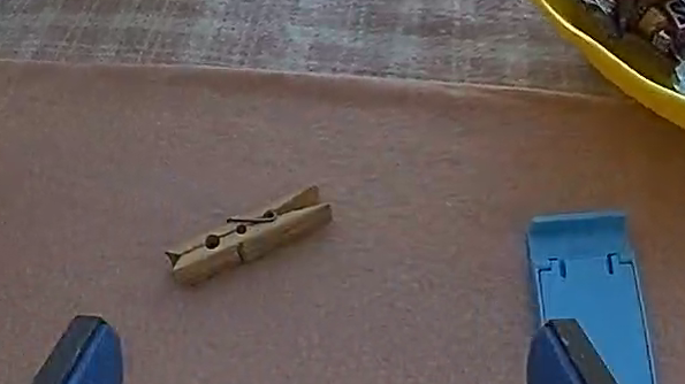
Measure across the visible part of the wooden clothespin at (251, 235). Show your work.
Actual size: about 6.0 cm
Edge pixels: (172, 267), (330, 204)
Apparent size = sqrt((330 - 172)^2 + (267 - 204)^2) = 170 px
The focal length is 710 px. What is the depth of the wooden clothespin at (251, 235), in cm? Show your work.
Depth = focal length * actual size / apparent size = 710 * 6.0 / 170 = 25.1 cm
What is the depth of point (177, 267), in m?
0.241
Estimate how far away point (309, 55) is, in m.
0.314
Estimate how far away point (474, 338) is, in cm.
22.2
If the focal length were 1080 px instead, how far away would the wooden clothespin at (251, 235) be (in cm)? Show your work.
Depth = focal length * actual size / apparent size = 1080 * 6.0 / 170 = 38.1 cm
